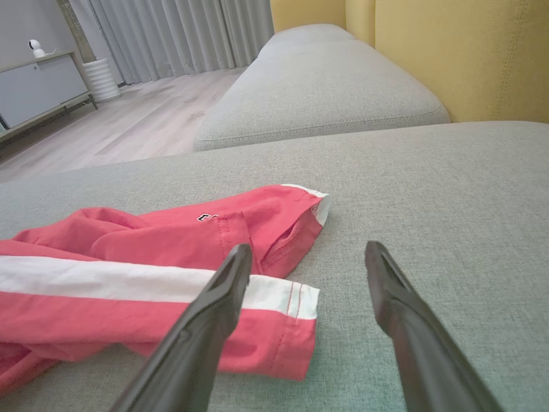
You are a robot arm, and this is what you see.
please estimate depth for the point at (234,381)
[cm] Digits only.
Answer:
14.7
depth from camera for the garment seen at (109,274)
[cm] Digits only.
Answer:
16.6
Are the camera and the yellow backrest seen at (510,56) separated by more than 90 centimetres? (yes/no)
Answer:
No
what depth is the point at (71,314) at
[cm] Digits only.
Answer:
15.5
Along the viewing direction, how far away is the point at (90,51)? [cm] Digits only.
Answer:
310.4
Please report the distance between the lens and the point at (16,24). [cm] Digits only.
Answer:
253.0
